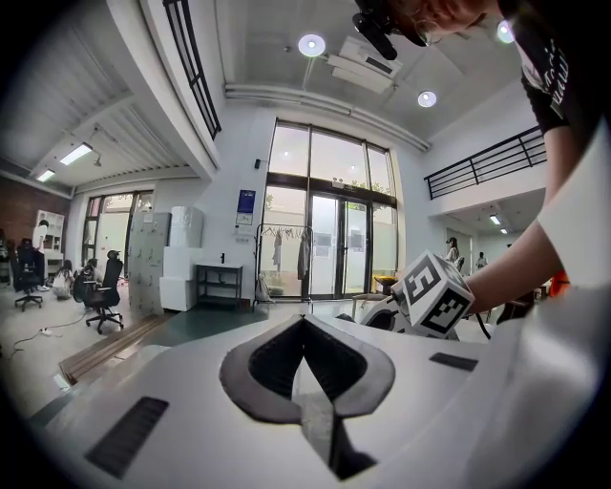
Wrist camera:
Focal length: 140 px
**Estimate the true distance between the spot at pixel [204, 134] and the spot at pixel [420, 230].**
about 511 cm

**how far away is the spot at pixel [320, 181] from the camera in this shot**
about 303 cm

**Is it the case that the spot at pixel [205, 149] is closer to the camera than the spot at pixel [420, 230]? Return a boolean.**
true

**How far apart, point to point, are the spot at pixel [205, 149] and the spot at pixel [179, 207]?**
about 103 cm

**At what distance from the camera does the spot at pixel [206, 333] appear?**
about 138 cm

